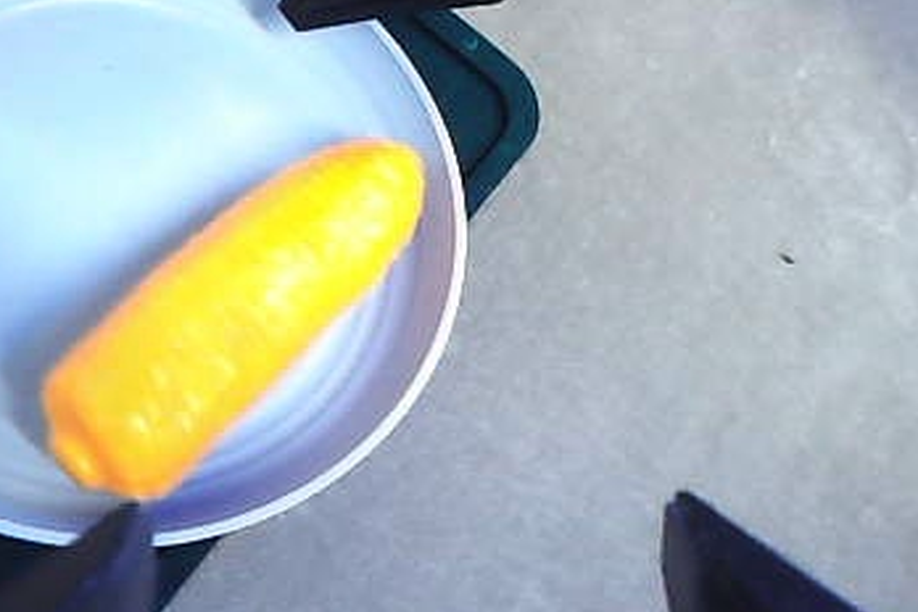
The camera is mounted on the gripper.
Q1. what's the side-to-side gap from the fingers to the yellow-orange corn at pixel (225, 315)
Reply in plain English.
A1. For the yellow-orange corn at pixel (225, 315): 5.2 cm to the left.

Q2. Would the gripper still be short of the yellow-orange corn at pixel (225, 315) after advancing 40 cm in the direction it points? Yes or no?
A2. No.

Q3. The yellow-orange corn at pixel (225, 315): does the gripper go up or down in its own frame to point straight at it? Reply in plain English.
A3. To aim directly at the yellow-orange corn at pixel (225, 315), the end effector must shift, in its own frame, down.

